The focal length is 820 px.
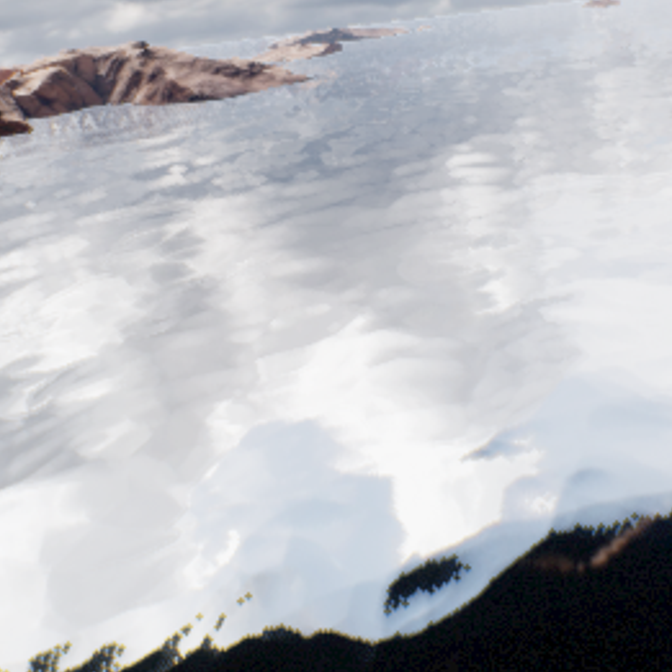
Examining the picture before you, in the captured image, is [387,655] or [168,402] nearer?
[387,655]

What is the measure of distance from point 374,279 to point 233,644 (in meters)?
21.5

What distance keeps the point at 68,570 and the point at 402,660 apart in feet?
27.8

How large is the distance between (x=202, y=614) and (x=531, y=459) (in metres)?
9.20

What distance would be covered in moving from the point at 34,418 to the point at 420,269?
58.3 feet

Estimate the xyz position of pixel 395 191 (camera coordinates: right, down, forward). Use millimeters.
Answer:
(3857, -9503, 53101)

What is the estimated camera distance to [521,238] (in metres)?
40.7

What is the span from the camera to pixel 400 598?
62.0ft

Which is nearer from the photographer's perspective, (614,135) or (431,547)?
(431,547)

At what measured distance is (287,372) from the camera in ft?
97.8

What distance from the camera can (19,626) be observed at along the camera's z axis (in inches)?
771

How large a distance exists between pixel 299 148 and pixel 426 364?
1923 inches

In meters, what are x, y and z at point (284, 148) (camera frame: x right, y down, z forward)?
(-4.83, -17.59, 75.06)

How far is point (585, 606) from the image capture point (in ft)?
59.4

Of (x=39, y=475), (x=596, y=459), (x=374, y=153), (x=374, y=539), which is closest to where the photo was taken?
(x=374, y=539)

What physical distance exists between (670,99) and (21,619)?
7299 cm

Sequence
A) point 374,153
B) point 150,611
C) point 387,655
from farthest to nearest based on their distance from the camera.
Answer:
point 374,153 → point 150,611 → point 387,655

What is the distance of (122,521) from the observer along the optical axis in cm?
2273

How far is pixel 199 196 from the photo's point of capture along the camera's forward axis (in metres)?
58.8

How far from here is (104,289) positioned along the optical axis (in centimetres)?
4105

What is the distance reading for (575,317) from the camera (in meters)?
31.1

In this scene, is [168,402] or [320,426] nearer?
[320,426]

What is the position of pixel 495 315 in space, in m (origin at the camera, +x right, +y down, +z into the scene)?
(6.08, -0.97, 32.18)
